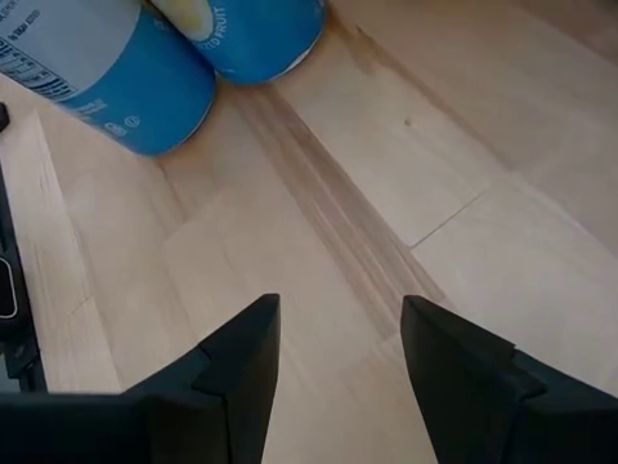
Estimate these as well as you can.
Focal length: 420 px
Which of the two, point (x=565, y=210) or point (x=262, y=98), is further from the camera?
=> point (x=262, y=98)
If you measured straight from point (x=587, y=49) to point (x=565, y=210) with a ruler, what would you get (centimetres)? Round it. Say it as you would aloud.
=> six centimetres
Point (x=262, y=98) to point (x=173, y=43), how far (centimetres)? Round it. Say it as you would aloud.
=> five centimetres
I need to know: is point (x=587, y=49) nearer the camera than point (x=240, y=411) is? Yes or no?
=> no
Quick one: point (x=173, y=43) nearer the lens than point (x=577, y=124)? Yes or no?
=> no
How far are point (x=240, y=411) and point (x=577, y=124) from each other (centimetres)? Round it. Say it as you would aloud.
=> fourteen centimetres
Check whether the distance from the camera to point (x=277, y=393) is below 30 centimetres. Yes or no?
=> yes
